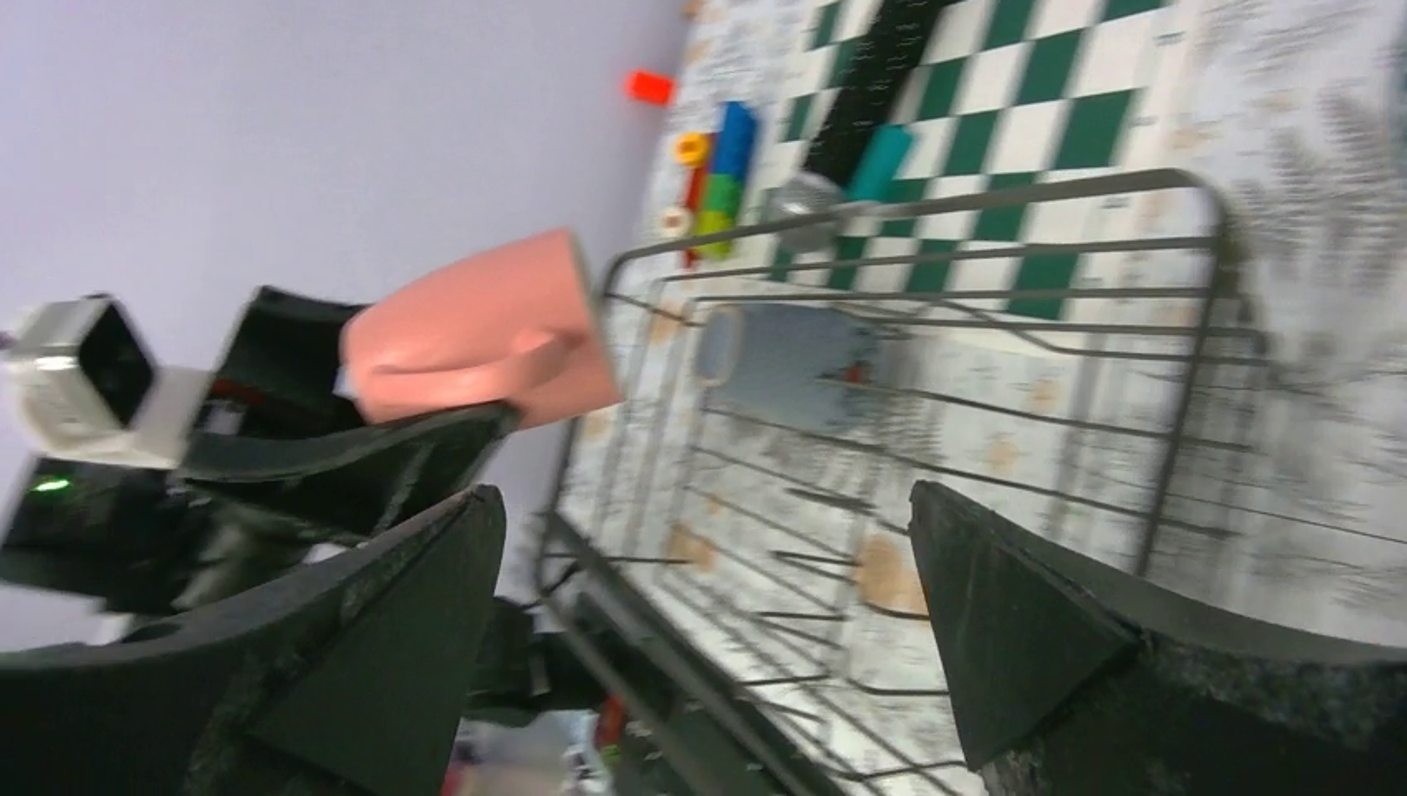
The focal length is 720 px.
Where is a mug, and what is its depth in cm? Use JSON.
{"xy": [774, 347], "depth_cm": 36.0}
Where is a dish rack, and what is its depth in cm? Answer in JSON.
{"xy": [725, 526], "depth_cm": 52.5}
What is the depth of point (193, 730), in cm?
6.0
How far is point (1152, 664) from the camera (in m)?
0.067
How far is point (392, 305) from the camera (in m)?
0.293
